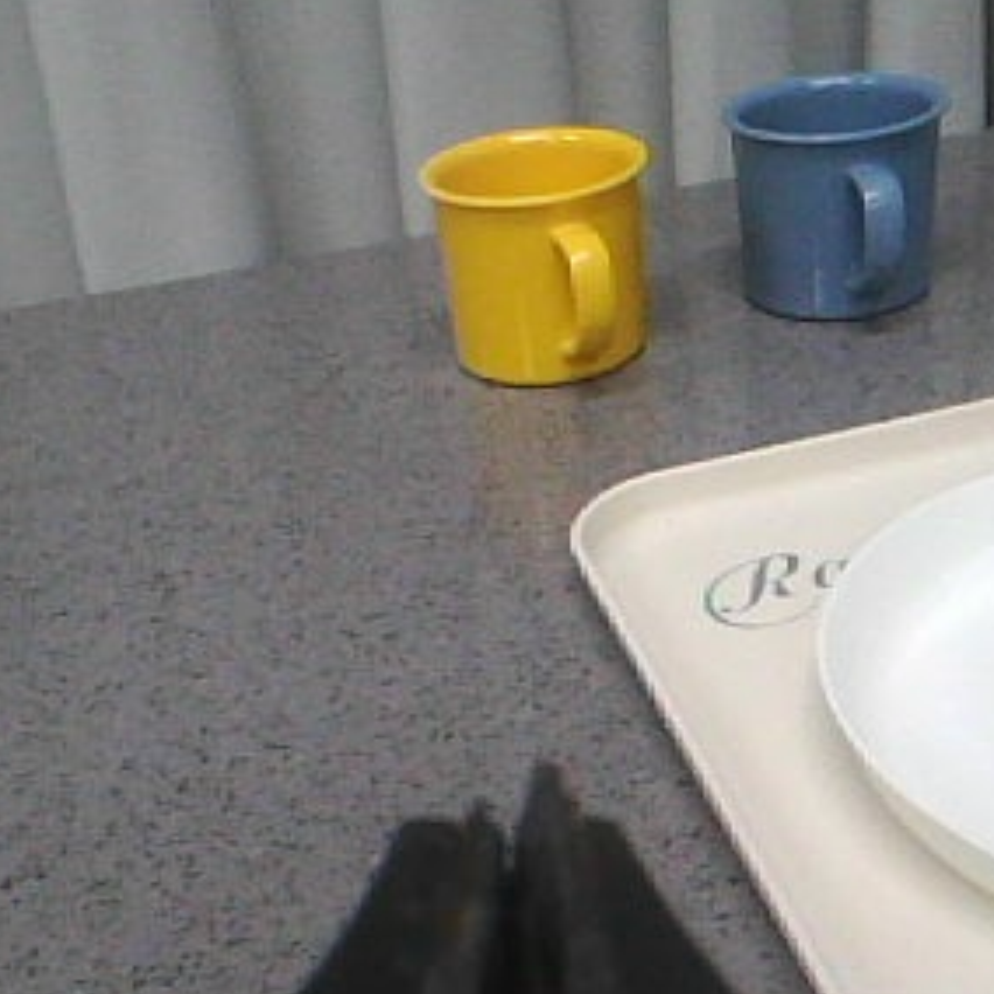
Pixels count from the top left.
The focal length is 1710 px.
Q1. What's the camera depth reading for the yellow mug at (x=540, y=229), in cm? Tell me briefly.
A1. Its depth is about 55.8 centimetres.

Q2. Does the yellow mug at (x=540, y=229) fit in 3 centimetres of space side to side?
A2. no

